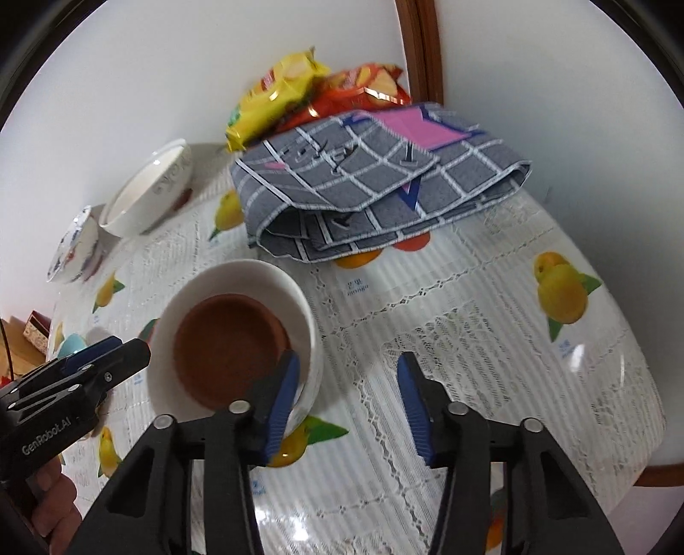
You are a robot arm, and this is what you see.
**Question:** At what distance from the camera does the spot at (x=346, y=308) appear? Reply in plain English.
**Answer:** It's 195 mm away.

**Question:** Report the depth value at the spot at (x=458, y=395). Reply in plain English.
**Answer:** Estimated at 149 mm.

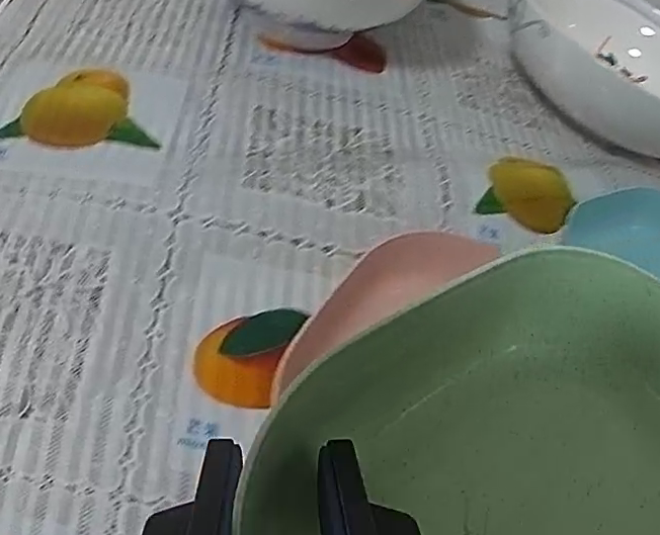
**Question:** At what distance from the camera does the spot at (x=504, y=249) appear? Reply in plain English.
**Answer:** It's 309 mm away.

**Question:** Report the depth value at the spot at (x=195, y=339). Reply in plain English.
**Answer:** Estimated at 237 mm.

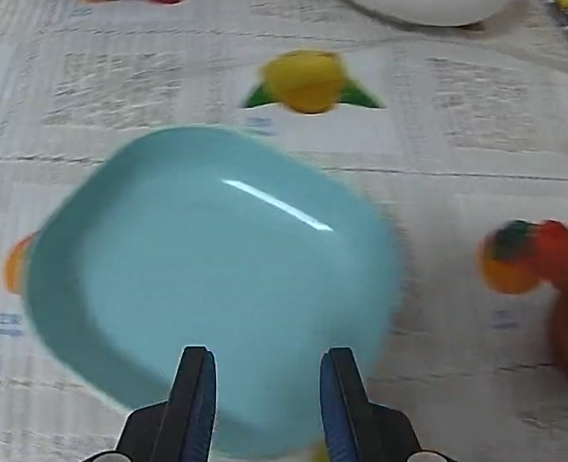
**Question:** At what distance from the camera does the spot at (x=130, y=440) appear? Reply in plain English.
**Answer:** It's 85 mm away.

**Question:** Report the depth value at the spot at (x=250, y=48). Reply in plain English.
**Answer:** Estimated at 348 mm.

